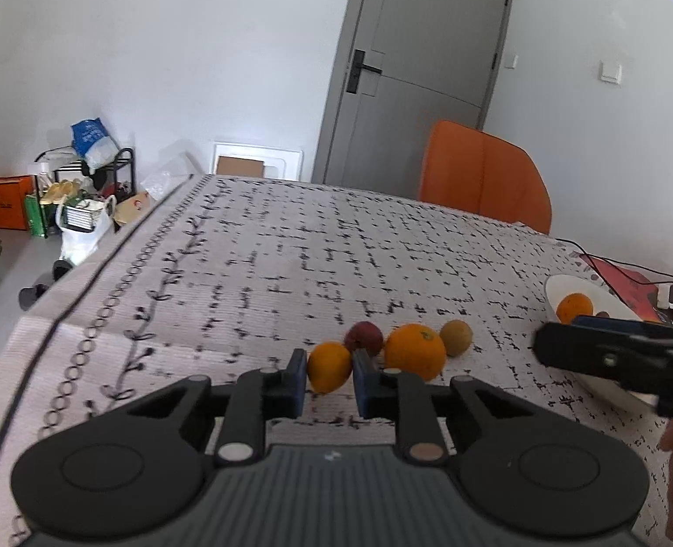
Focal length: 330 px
**camera to the spot at (290,178) distance pls
Answer in cm.**
163.6 cm

**Tell me the distance from the viewpoint to the spot at (500,300). Answer in cm.**
29.8 cm

**How far off is the spot at (500,300) from the spot at (212,30)? Answer in cm.**
169.6 cm

**Is the spot at (251,405) less than 11 cm from the camera?**
Yes

**From this vantage point, how far off is the spot at (336,332)? Answer in cm.**
21.7 cm

**Depth reading at the spot at (212,30)? Answer in cm.**
118.4 cm

